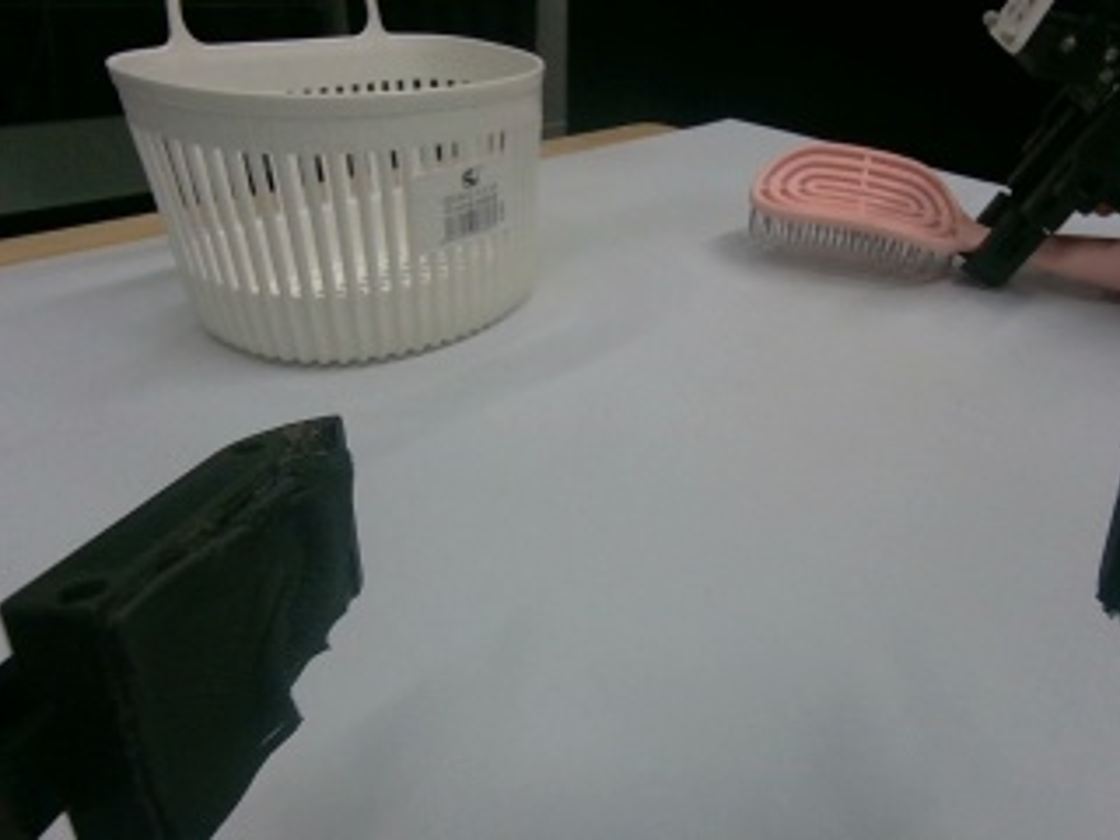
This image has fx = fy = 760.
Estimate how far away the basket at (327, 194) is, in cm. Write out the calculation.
Real size ≈ 14.1 cm
Edge pixels: (148, 182), (537, 182)
Apparent size = 537 − 148 = 389 px
Depth = focal length × real size ÷ apparent size = 760 × 14.1 ÷ 389 = 27.5 cm
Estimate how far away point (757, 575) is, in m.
0.220
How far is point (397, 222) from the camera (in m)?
0.271
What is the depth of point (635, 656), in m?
0.193
